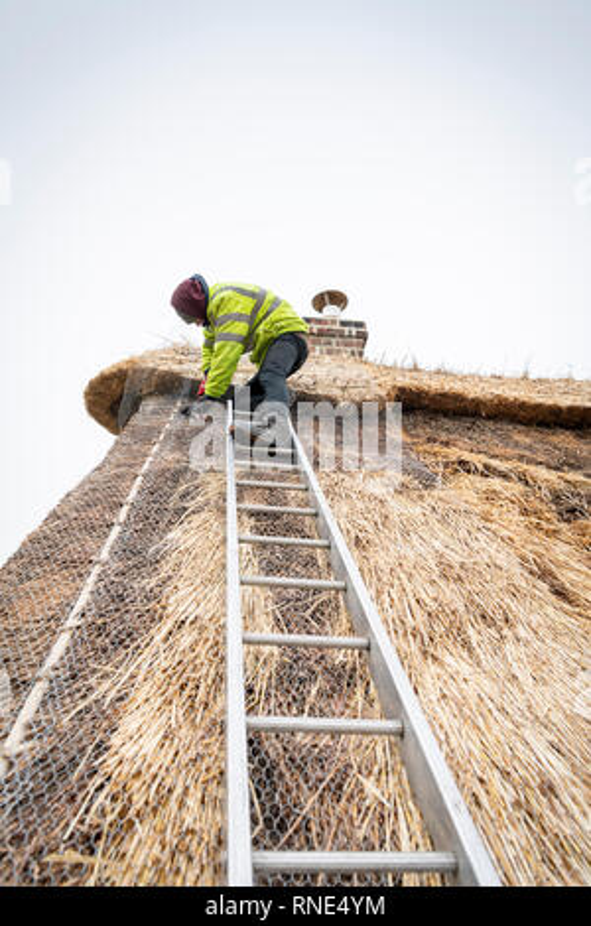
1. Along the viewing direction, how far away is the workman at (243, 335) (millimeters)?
approximately 3302 mm
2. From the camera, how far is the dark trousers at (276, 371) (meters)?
approximately 3.360 m
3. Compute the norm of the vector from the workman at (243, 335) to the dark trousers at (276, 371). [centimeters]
approximately 28.0 cm
